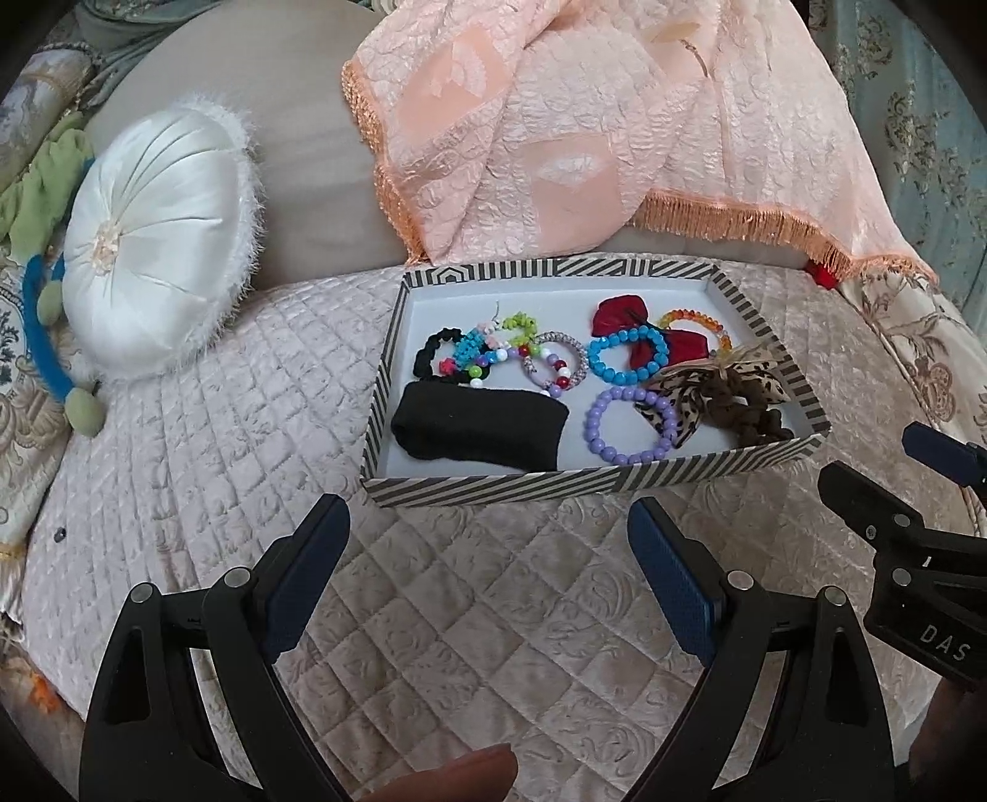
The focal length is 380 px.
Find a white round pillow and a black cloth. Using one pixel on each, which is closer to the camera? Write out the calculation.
White round pillow: pixel (179, 271), depth ~ 29.5 cm
Black cloth: pixel (501, 427), depth ~ 23.2 cm
Comparison: 23.2 < 29.5
Answer: black cloth
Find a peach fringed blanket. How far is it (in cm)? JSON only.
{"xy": [519, 126], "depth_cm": 34.0}
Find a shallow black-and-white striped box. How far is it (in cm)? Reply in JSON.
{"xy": [392, 491], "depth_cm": 21.0}
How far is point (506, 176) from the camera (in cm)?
37.9
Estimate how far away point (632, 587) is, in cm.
18.4
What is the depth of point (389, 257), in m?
0.469
